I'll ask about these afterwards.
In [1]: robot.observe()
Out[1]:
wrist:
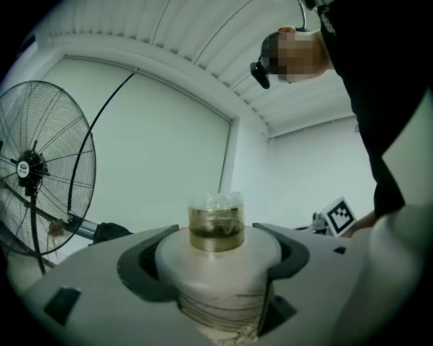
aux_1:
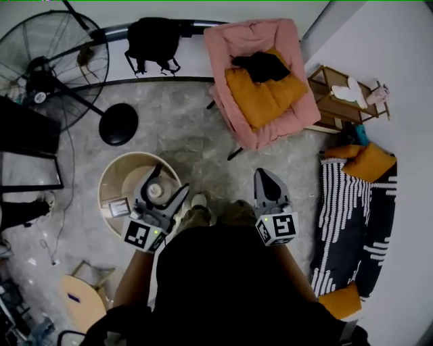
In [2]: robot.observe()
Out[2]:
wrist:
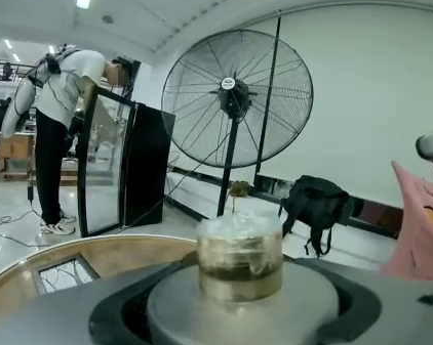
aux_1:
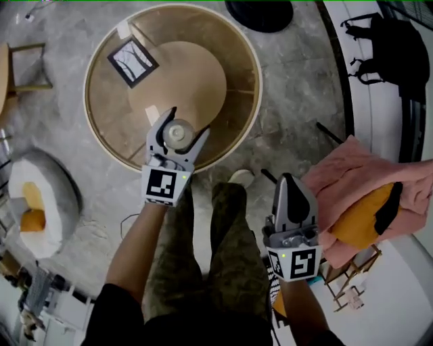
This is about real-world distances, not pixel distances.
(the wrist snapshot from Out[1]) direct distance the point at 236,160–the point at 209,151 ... 0.4m
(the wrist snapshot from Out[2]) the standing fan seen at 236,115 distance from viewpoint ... 0.8m
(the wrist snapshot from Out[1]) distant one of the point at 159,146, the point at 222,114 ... the point at 222,114
